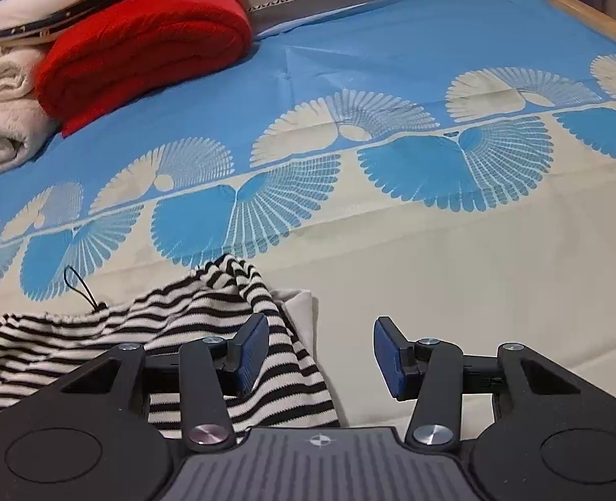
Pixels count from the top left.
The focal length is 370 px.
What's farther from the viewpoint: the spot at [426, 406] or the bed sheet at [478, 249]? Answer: bed sheet at [478, 249]
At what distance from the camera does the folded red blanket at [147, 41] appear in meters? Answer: 0.711
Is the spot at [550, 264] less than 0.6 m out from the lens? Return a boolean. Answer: True
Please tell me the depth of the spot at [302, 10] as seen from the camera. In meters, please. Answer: 0.976
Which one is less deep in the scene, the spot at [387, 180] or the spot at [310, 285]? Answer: spot at [310, 285]
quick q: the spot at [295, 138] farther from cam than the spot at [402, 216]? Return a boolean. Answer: True
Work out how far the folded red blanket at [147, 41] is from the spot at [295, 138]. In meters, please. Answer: 0.491
